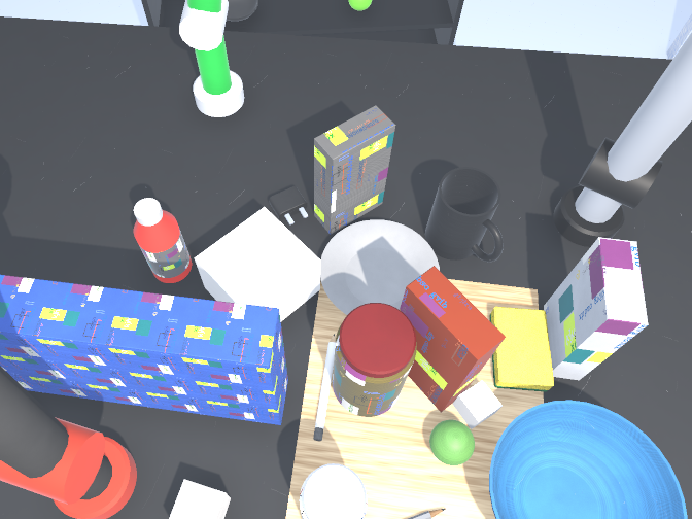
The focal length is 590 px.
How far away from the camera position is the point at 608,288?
58.8 centimetres

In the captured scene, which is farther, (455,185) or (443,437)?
(455,185)

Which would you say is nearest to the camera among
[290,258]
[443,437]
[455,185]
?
[443,437]

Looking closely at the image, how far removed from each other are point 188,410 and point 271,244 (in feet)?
0.699

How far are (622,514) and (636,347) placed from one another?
0.203 m

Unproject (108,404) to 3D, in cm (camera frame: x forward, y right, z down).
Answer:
(67.3, -27.8, 16.9)

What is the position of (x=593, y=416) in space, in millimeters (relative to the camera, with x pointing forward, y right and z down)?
(640, 260, 165)

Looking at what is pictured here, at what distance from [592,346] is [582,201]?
0.226 m

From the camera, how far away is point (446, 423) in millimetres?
643

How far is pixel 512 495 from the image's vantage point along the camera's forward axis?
63.9 centimetres

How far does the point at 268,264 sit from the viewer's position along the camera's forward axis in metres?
0.682

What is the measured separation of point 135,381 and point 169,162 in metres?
0.379

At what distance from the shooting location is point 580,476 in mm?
658

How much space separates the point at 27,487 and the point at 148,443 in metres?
0.170

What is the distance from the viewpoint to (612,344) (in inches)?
24.34

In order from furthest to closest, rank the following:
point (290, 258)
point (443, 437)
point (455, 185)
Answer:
1. point (455, 185)
2. point (290, 258)
3. point (443, 437)

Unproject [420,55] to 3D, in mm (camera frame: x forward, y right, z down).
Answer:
(979, 121, -336)

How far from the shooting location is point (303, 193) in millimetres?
833

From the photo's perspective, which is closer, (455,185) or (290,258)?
(290,258)

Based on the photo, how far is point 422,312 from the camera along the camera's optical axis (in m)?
0.571

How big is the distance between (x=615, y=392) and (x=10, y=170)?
2.825 ft

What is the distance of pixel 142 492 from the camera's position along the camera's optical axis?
0.628 metres

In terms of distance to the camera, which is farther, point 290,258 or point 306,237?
point 306,237
